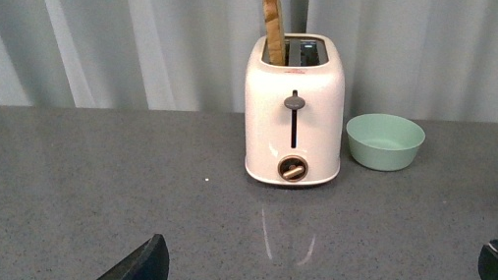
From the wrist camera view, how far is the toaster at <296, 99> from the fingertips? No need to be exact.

0.37 meters

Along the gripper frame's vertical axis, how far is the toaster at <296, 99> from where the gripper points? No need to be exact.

0.09 meters down

